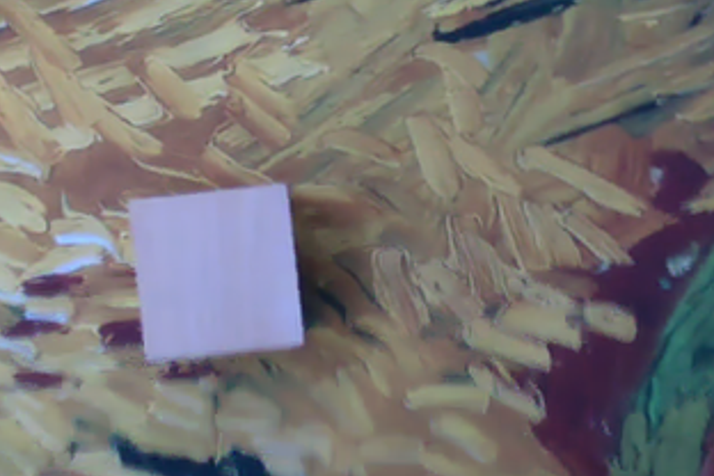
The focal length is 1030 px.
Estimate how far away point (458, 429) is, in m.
0.465
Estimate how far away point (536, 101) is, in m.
0.459
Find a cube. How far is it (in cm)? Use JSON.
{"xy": [213, 236], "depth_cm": 39.8}
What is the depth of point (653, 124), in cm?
46.1
